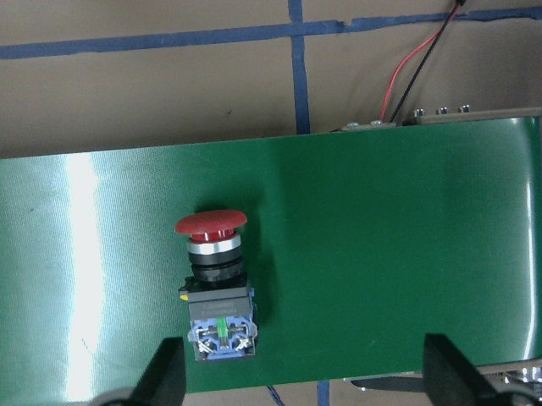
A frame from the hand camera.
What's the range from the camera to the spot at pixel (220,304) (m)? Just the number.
0.208
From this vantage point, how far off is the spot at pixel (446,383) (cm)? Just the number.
12.5
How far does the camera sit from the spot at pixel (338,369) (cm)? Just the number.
24.0
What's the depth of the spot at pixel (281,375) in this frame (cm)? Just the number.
23.9
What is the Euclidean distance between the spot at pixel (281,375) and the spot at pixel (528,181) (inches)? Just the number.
7.5
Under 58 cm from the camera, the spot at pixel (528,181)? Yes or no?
yes
